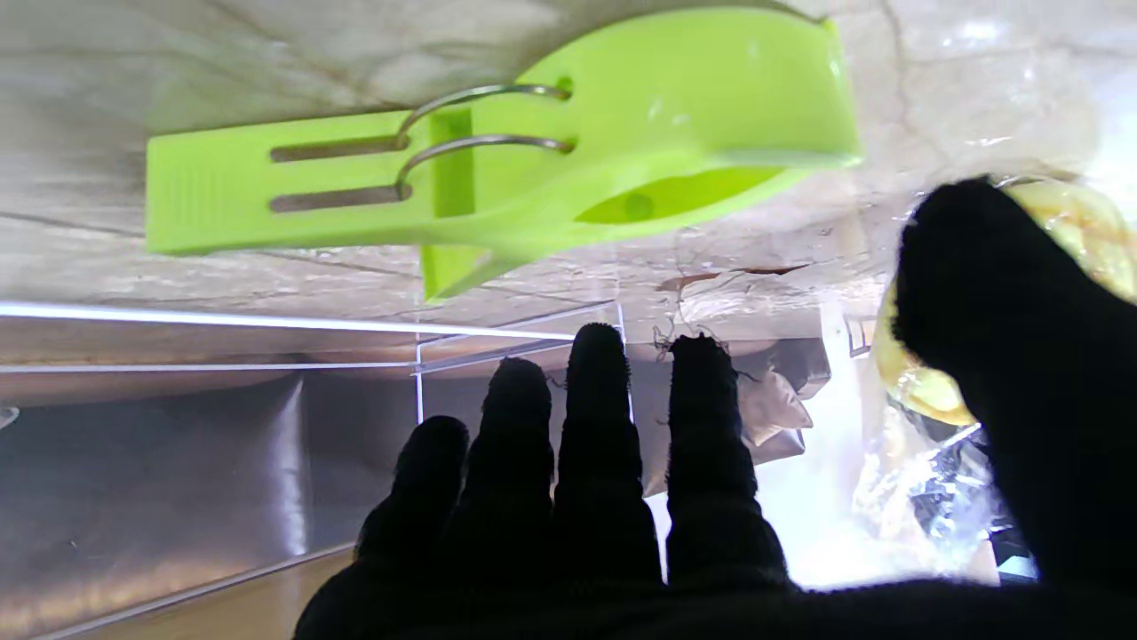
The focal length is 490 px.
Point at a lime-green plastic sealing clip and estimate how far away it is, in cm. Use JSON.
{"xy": [680, 114], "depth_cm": 8.7}
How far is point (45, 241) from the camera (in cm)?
16.2
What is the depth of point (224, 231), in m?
0.110
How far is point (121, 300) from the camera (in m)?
0.240
